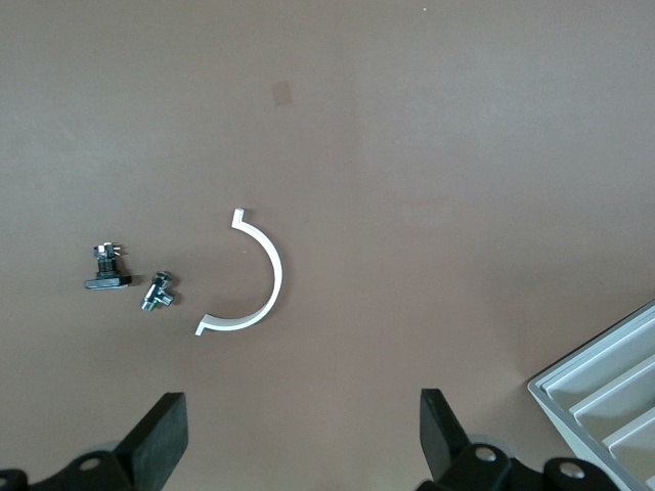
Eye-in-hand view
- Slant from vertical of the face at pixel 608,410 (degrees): 32
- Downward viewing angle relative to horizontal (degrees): 80
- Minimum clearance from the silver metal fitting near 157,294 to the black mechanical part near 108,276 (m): 0.027
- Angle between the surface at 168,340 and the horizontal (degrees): 0
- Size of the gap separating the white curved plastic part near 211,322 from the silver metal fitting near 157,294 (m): 0.048
